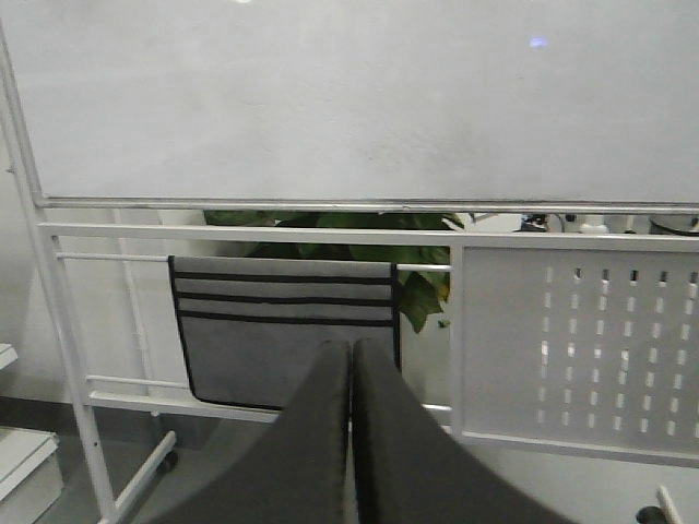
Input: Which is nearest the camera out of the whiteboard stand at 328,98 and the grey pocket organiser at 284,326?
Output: The whiteboard stand.
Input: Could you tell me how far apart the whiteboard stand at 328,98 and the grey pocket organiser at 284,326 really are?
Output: ~395 millimetres.
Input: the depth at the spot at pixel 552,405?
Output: ~873 millimetres.
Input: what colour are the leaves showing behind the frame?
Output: mostly green
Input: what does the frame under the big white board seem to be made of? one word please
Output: metal
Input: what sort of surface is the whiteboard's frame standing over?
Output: a plain grey floor
